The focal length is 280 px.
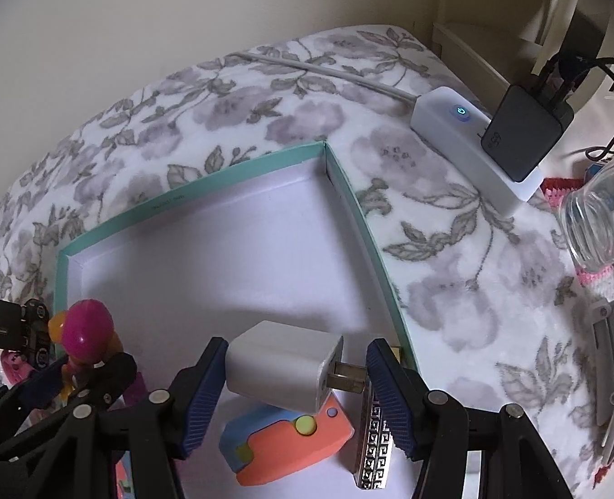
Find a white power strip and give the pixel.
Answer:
(467, 149)

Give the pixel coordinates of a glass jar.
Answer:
(607, 221)

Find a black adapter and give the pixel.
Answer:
(526, 131)

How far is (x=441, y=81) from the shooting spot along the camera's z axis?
236 mm

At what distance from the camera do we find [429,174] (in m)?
0.190

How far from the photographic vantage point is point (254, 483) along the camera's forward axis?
106mm

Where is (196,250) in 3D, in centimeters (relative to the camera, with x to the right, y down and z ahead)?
(-7.5, 0.0, 17.9)

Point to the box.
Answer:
(200, 194)

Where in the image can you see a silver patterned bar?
[374,443]

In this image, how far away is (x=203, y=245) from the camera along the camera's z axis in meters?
0.180

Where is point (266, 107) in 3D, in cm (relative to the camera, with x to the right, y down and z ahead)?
(-3.5, -12.9, 22.8)

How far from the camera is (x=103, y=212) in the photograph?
205 mm

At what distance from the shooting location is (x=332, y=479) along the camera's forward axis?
4.71 inches

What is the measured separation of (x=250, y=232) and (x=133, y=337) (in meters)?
0.112

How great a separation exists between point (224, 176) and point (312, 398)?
0.141 metres

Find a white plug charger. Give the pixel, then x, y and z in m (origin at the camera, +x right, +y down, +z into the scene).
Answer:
(281, 367), at (-0.009, 0.042, 0.094)

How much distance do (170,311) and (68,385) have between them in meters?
0.090

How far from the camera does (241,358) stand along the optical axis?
95mm

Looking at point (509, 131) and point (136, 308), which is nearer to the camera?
point (509, 131)

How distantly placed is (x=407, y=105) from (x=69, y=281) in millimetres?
329

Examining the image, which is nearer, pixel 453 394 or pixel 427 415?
pixel 427 415

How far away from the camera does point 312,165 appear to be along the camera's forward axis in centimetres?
18.5

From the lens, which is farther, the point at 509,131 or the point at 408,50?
the point at 408,50
